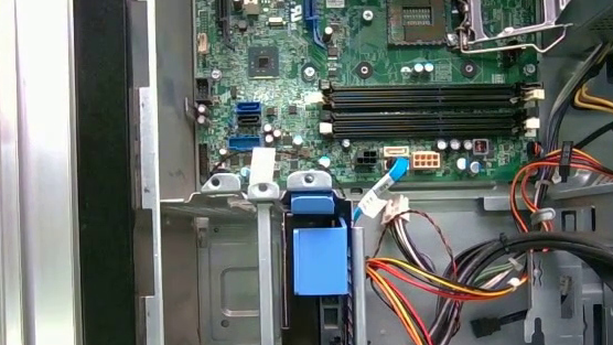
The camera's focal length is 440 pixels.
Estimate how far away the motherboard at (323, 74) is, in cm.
31.7
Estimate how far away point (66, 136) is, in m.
0.330
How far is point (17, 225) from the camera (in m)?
0.330
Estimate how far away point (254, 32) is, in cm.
31.0
